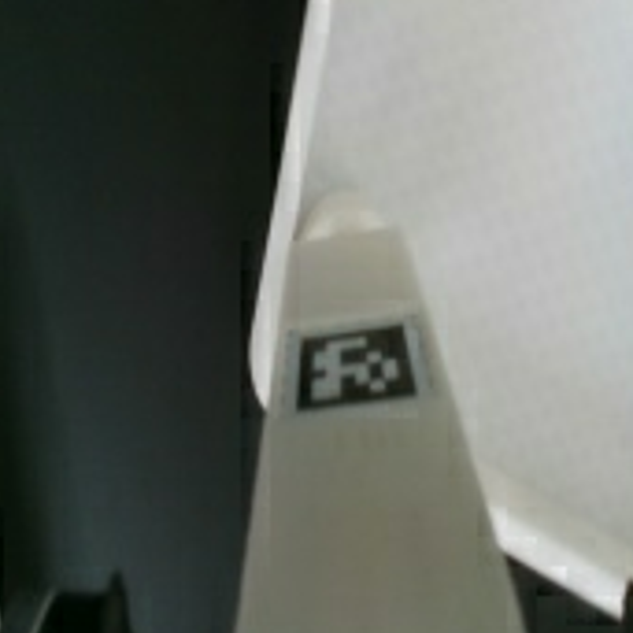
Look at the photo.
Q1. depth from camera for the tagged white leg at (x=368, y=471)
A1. 9 centimeters

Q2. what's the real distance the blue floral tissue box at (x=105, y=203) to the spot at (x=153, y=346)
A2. no blue floral tissue box in view

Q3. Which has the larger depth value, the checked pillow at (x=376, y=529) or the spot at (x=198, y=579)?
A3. no checked pillow visible

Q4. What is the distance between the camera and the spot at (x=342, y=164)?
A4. 19 centimeters

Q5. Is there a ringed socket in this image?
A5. no

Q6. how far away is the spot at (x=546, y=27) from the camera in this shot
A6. 18 centimeters

